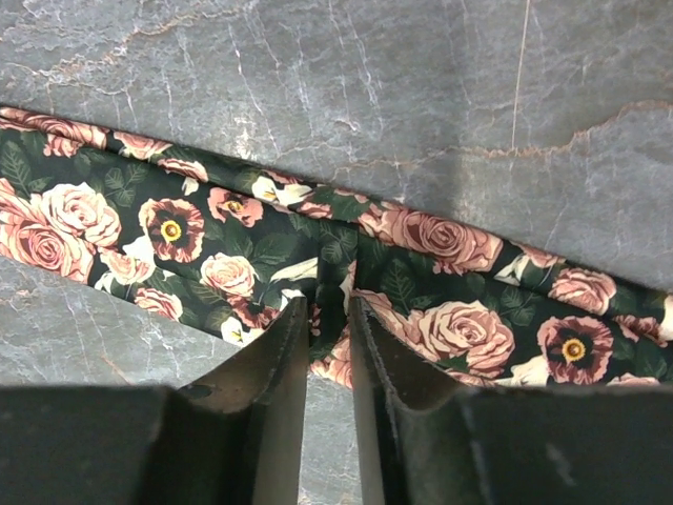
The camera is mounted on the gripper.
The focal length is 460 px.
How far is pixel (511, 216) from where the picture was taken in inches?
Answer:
5.7
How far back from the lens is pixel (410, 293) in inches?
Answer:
5.8
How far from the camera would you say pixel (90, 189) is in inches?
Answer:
6.0
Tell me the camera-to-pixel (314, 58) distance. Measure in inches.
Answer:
5.5
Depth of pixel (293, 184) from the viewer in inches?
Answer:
5.8
